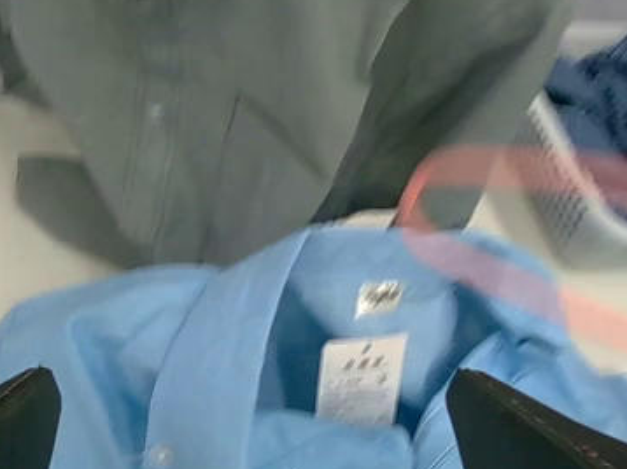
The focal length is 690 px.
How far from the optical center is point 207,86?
1.274 ft

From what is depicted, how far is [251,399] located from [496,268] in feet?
0.611

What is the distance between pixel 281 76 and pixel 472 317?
0.639 ft

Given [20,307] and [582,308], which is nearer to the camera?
[20,307]

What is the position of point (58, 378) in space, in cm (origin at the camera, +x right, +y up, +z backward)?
(-12.3, -6.9, -31.6)

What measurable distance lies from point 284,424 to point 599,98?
0.508m

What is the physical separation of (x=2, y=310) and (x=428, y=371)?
327 millimetres

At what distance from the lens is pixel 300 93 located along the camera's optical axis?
1.106 ft

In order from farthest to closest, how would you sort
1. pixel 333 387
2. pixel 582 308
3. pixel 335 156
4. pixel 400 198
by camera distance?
pixel 582 308 > pixel 400 198 > pixel 333 387 > pixel 335 156

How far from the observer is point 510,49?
29.9 cm

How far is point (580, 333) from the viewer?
2.039 ft

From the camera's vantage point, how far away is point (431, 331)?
16.07 inches

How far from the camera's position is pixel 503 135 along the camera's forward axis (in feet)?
1.108

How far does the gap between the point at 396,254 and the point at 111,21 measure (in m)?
0.206

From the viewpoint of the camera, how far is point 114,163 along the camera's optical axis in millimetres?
439

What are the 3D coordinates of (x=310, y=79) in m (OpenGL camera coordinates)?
(-0.002, 0.072, -0.329)

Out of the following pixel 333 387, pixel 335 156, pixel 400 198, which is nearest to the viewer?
pixel 335 156

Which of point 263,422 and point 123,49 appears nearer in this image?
point 263,422

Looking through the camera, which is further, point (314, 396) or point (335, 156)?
point (314, 396)

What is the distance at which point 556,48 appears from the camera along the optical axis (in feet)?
0.943

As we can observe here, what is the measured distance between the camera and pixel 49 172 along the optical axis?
54.6 centimetres

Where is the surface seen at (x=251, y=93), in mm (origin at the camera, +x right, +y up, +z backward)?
(-33, 74, -368)

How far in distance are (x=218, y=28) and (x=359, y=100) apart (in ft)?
0.285
